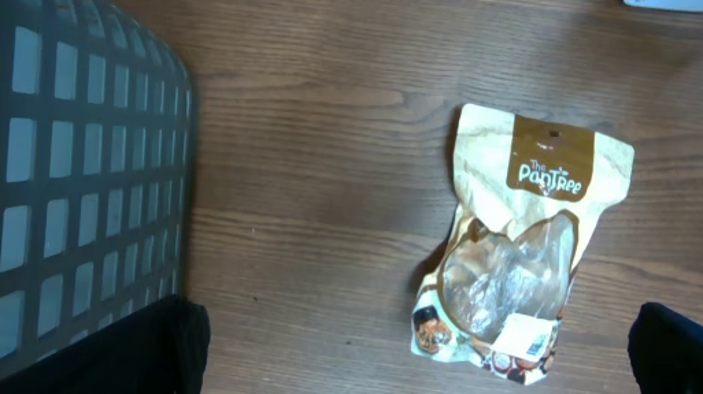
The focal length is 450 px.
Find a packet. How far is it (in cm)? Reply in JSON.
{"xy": [540, 171], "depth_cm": 34.8}
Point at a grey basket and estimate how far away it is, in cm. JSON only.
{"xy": [84, 97], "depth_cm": 21.7}
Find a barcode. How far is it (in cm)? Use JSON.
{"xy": [535, 349], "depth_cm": 37.2}
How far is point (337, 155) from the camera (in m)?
0.39
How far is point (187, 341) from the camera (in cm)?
9.2
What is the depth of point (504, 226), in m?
0.37
